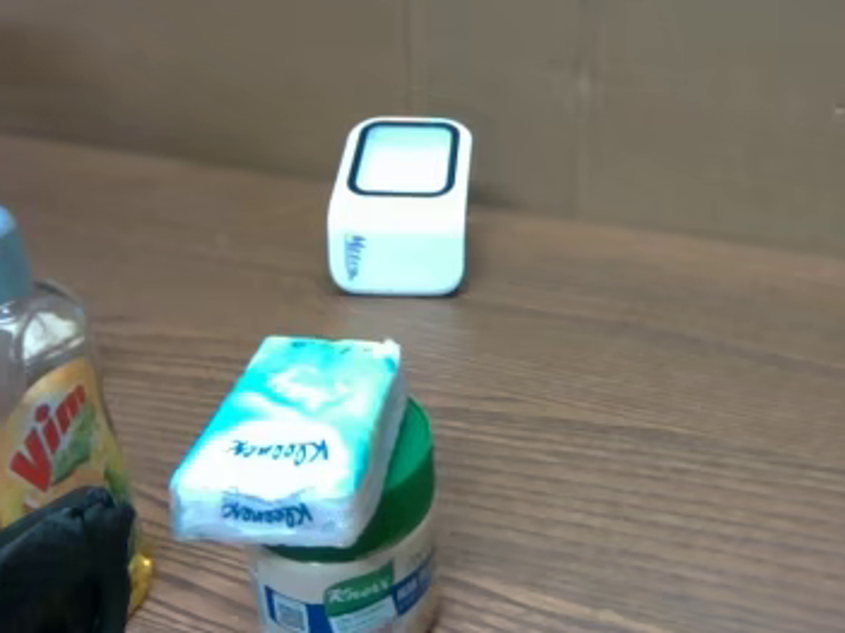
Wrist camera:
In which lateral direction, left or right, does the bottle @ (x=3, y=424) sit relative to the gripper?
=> Easy: left.
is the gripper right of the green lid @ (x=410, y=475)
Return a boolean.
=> True
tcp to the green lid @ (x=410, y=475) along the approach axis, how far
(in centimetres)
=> 12.5 centimetres.
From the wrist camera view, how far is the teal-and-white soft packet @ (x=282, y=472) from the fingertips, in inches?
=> The fingertips are 5.5 inches from the teal-and-white soft packet @ (x=282, y=472).
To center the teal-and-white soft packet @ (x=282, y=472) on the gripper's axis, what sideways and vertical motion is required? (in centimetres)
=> The in-plane displacement from the gripper axis to the teal-and-white soft packet @ (x=282, y=472) amounts to 7.0 centimetres left and 7.3 centimetres down.
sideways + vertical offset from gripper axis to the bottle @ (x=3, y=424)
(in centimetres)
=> The alignment correction needed for the bottle @ (x=3, y=424) in the end effector's frame is 16.4 centimetres left and 7.7 centimetres down.
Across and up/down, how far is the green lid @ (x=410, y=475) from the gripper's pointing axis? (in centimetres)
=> The in-plane displacement from the gripper axis to the green lid @ (x=410, y=475) amounts to 4.2 centimetres left and 10.0 centimetres down.
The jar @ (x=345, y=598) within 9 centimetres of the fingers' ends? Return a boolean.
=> False
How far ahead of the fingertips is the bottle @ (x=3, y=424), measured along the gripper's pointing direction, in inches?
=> About 4.7 inches, forward only.
